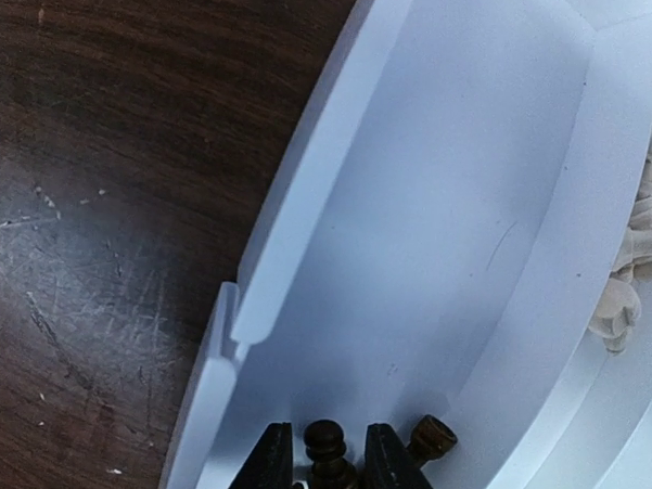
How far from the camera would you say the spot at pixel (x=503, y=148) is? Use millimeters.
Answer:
97 millimeters or so.
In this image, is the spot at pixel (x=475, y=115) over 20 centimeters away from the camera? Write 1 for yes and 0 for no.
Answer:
0
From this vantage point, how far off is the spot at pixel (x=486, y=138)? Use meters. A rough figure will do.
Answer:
The depth is 0.10 meters.
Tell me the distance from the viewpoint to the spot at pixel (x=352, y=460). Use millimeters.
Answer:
108 millimeters or so.
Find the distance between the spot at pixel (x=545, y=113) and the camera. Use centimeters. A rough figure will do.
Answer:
It's about 10 centimeters away.
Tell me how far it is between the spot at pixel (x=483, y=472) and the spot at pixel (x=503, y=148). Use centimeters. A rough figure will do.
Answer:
About 10 centimeters apart.
